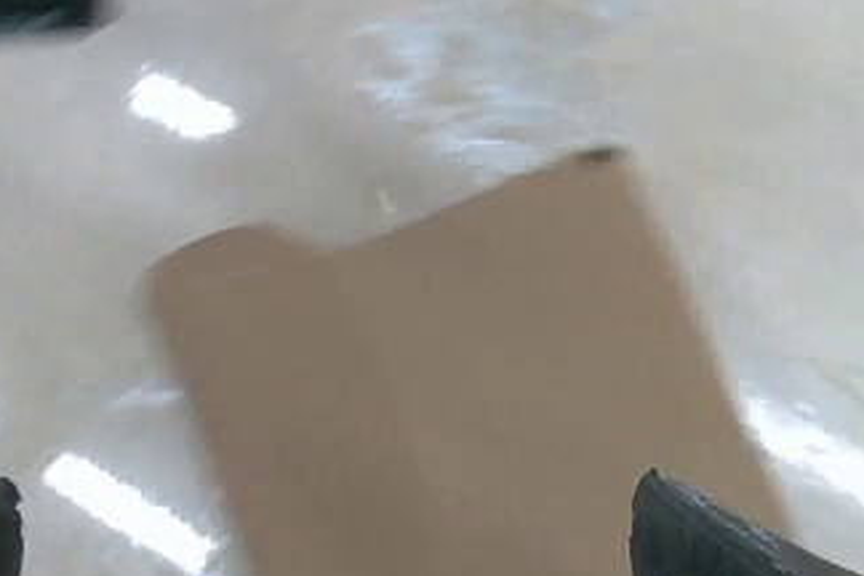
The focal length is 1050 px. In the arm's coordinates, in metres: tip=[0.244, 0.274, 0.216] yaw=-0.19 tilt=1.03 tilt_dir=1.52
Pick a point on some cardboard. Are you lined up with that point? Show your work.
Cardboard: at (438, 404)
Going straight down, the gripper lands at: (433, 507)
Offset right in the picture ≈ 0.001 m
Offset up in the picture ≈ 0.028 m
Picture right, in the arm's axes = (cos(yaw), sin(yaw)) = (cos(-0.19), sin(-0.19)) = (0.982, -0.189)
Picture up, in the arm's axes = (-sin(yaw), cos(yaw)) = (0.189, 0.982)
Move = offset right × picture right + offset up × picture up = 0.001 × (0.982, -0.189) + 0.028 × (0.189, 0.982) = (0.006, 0.027) m
Target = tip + move = (0.244, 0.274) + (0.006, 0.027) = (0.250, 0.301) m
Length of the move = √(0.006² + 0.027²) = 0.028 m
Lined up (within 0.02 m)? 0.028 ≥ 0.02, so no
